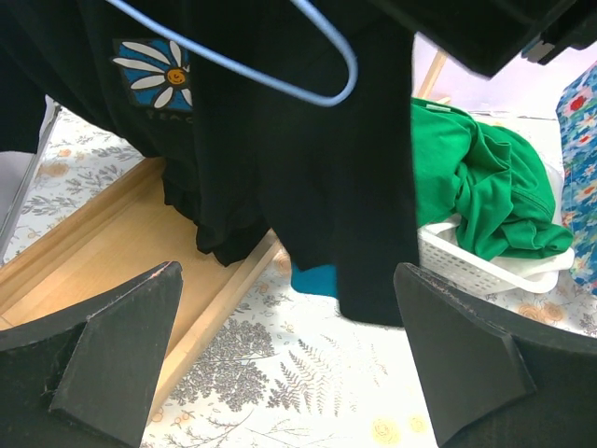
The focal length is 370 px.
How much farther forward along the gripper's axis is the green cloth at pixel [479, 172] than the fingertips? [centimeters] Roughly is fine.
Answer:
I'd say 25 cm.
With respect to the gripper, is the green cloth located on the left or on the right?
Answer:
Right, no doubt.
